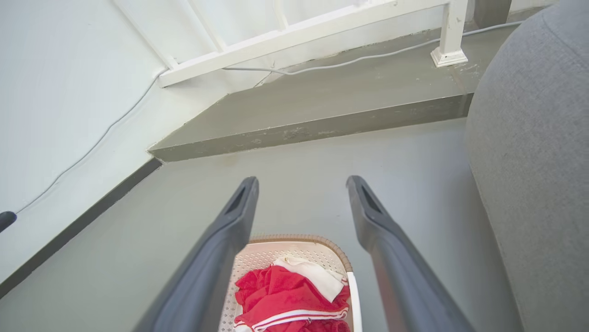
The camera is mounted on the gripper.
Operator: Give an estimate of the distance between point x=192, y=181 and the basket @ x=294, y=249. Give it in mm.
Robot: Estimated: 504 millimeters.
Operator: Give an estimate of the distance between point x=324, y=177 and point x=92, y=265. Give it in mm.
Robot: Estimated: 767 millimeters.
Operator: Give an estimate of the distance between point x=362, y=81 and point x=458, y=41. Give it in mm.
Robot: Estimated: 235 millimeters.
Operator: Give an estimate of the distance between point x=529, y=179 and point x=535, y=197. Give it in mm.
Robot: Estimated: 18 millimeters.
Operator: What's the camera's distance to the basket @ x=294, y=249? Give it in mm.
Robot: 381 millimeters.
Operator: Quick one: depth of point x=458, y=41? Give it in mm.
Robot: Point x=458, y=41 sits about 524 millimeters away.
